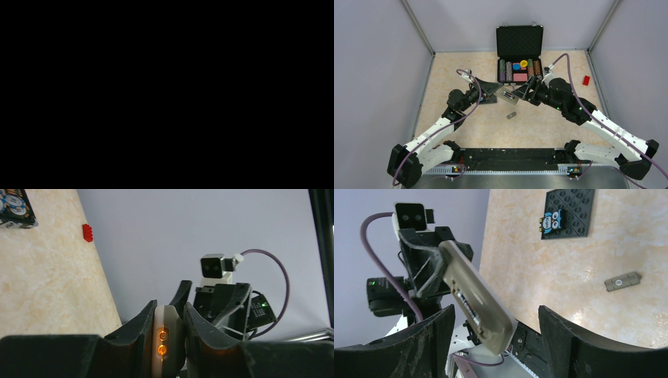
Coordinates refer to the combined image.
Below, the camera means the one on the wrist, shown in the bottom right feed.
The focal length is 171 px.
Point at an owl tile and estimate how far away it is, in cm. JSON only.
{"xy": [552, 222], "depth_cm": 42.3}
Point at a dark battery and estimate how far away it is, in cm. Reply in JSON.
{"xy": [465, 302], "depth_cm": 15.7}
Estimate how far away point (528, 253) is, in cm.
52.9
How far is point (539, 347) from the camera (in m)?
0.484
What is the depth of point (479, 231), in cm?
79.3
